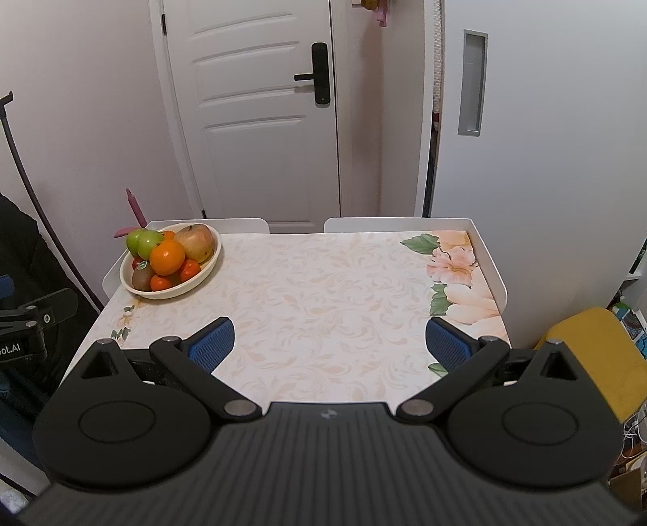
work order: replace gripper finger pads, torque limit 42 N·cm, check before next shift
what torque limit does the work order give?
42 N·cm
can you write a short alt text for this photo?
a black robot gripper faces a floral-patterned table with a bowl of fruit on it.
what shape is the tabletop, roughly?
roughly rectangular
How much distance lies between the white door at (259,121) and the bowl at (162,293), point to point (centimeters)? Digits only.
108.8
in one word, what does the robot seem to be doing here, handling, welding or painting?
handling
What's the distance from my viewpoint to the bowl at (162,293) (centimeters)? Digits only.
41.0
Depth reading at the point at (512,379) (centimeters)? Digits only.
7.6
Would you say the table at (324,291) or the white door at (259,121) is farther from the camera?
white door
